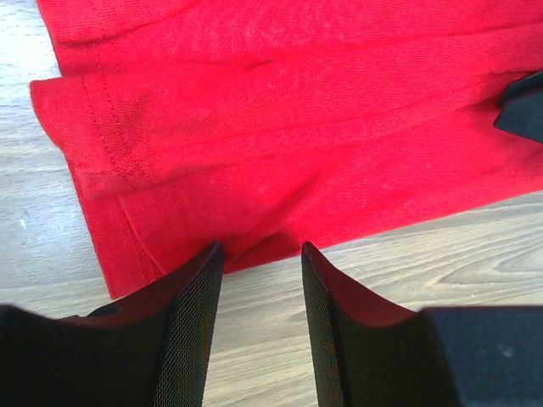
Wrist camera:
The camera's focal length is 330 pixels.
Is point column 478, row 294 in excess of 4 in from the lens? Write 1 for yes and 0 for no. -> 1
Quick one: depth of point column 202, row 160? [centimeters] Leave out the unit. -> 13.1
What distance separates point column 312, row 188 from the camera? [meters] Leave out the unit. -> 0.151
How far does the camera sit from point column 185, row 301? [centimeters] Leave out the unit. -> 8.6
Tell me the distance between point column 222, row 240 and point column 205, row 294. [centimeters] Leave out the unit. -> 4.2
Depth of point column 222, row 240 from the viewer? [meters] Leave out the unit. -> 0.147
